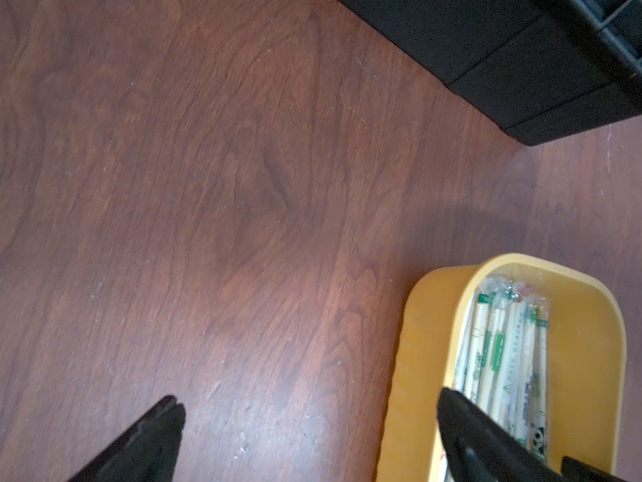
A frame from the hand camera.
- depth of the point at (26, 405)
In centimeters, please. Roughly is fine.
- 14 cm
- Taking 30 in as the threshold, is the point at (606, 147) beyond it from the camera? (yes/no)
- no
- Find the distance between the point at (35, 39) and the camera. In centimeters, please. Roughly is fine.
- 15 cm
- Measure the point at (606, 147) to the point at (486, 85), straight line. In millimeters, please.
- 206 mm
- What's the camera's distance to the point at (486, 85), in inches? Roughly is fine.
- 9 in
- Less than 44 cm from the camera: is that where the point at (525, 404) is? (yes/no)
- yes
